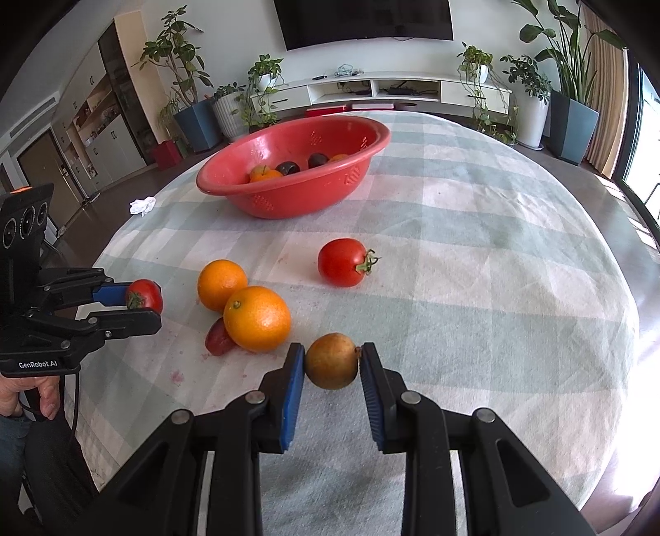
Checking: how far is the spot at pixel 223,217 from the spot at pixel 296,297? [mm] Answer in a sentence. The distance separating the spot at pixel 223,217 and the spot at pixel 296,297 is roughly 154 mm.
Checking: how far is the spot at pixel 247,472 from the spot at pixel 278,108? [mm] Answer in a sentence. The distance separating the spot at pixel 247,472 and the spot at pixel 278,108 is roughly 2237 mm.
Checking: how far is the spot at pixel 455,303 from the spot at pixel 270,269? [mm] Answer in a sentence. The distance separating the spot at pixel 455,303 and the spot at pixel 270,269 is roughly 136 mm.
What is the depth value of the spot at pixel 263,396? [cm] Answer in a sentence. The camera sees the spot at pixel 263,396 at a depth of 8.0 cm.
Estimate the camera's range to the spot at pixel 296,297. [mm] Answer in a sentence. Measured from the camera, the spot at pixel 296,297 is 171 mm away.
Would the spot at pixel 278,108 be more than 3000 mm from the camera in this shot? No.
